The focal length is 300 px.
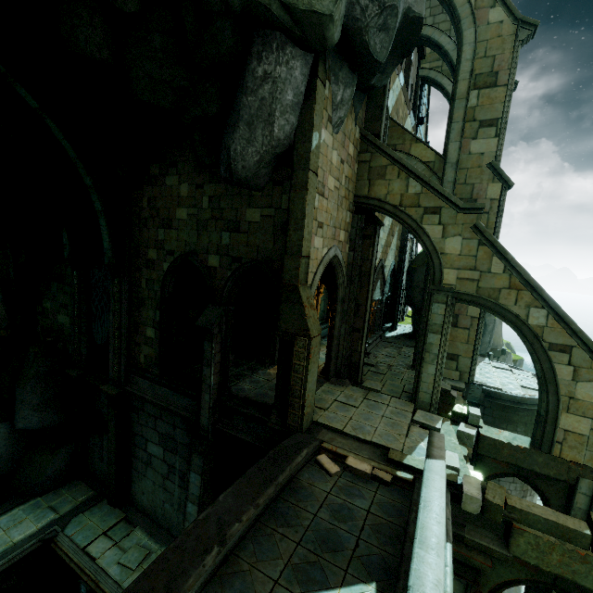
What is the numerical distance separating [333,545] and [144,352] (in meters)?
10.3

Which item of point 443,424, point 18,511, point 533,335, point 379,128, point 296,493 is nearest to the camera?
point 296,493

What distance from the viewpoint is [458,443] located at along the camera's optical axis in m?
9.70

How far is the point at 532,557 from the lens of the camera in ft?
21.6

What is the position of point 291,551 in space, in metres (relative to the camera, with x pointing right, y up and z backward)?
(-0.09, -4.54, -5.27)

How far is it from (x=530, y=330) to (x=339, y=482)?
777cm

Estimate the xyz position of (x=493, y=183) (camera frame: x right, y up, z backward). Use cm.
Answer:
(877, 502, -1321)

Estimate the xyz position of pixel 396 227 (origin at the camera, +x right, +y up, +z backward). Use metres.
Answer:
(6.99, 4.84, -20.80)

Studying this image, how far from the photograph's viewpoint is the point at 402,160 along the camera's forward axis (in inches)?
425

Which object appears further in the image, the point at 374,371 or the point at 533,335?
the point at 374,371

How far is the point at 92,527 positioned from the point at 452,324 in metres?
18.5

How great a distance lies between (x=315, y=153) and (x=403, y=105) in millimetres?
12822

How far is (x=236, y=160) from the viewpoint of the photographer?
28.1ft

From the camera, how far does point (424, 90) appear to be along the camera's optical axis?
73.9 ft

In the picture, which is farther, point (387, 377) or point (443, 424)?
point (387, 377)

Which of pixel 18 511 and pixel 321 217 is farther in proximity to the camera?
pixel 18 511

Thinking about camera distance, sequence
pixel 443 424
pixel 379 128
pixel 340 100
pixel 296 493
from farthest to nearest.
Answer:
pixel 379 128, pixel 443 424, pixel 340 100, pixel 296 493

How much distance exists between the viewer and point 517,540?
6.70m

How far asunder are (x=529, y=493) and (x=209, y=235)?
18997mm

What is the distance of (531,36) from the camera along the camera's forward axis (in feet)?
41.2

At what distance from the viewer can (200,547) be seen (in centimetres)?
488

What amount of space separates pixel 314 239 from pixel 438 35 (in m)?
17.5

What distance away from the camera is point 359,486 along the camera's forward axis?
723 cm
